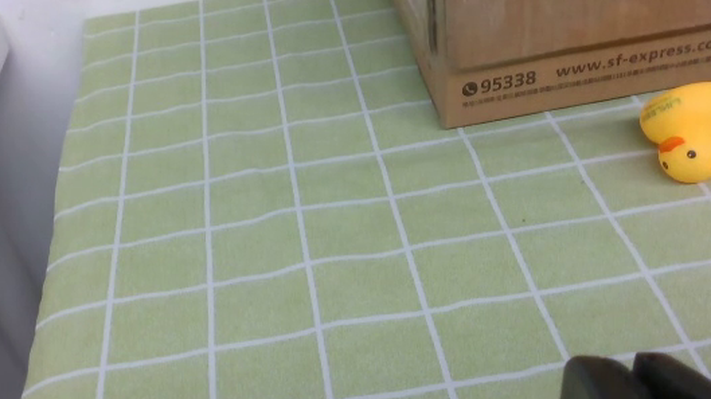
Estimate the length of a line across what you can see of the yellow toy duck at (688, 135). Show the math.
Actual span ≈ 4.6 cm
Opposite edges: (688, 85), (688, 183)
Apparent span = 183 − 85 = 98 px
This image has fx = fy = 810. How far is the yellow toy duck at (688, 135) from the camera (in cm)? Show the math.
Depth = focal length × actual span ÷ apparent span = 810 × 4.6 ÷ 98 = 38.0 cm
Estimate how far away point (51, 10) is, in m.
0.60
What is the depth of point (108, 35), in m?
0.59
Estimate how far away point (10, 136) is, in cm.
67.1
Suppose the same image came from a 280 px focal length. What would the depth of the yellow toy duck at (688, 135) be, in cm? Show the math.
Depth = focal length × actual span ÷ apparent span = 280 × 4.6 ÷ 98 = 13.1 cm
